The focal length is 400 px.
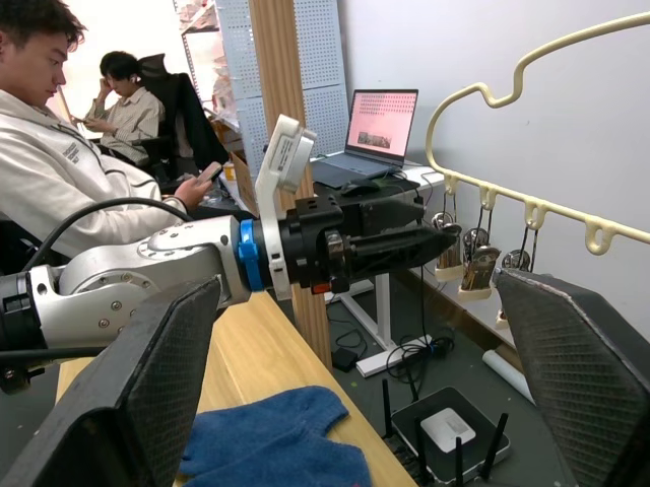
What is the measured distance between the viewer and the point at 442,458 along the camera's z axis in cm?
92.1

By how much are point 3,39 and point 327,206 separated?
0.904 metres

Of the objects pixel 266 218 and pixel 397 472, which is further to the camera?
pixel 397 472

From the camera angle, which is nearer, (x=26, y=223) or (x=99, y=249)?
(x=99, y=249)

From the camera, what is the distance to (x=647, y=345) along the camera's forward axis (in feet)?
0.216

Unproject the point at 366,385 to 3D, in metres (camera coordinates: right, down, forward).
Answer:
(0.122, 0.440, 1.191)

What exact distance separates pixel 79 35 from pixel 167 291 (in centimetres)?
101.5

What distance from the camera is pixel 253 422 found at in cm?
39.3

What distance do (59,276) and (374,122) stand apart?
1.284 metres

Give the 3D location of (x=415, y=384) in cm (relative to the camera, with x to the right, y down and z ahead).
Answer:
(26.6, 42.9, 116.5)

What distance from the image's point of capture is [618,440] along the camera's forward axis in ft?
0.210

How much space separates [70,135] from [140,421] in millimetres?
1025

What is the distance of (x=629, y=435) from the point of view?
62 mm

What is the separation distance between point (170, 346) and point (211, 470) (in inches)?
12.79

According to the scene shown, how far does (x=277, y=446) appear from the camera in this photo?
0.354 m

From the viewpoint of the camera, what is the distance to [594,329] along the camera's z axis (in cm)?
6.9

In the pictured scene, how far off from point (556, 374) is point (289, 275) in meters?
0.188

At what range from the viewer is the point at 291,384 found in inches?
17.46

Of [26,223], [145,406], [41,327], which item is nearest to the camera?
[145,406]

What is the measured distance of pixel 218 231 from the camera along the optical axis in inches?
10.14

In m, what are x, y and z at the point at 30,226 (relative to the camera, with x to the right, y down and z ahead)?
(-0.584, -0.024, 0.774)

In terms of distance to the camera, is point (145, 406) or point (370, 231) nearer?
point (145, 406)

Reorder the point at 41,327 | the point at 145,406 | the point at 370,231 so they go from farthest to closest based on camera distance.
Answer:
the point at 370,231 > the point at 41,327 > the point at 145,406
